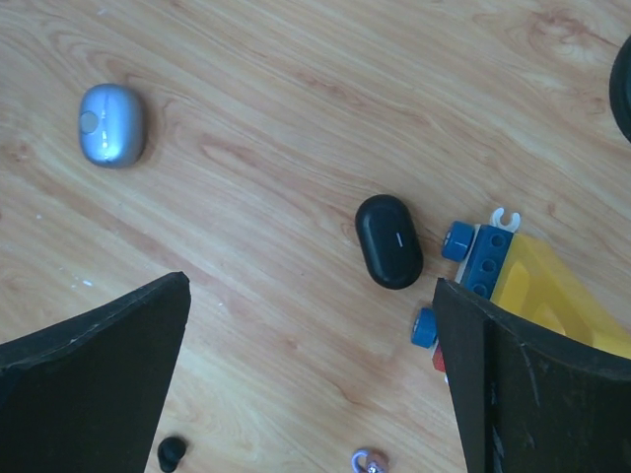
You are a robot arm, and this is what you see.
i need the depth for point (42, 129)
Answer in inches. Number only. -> 13.9
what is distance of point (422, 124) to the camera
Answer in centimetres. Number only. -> 30.2
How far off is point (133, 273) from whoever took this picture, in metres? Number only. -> 0.343
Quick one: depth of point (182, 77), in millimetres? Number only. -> 330
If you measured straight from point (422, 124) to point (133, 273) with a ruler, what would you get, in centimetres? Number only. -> 25.2
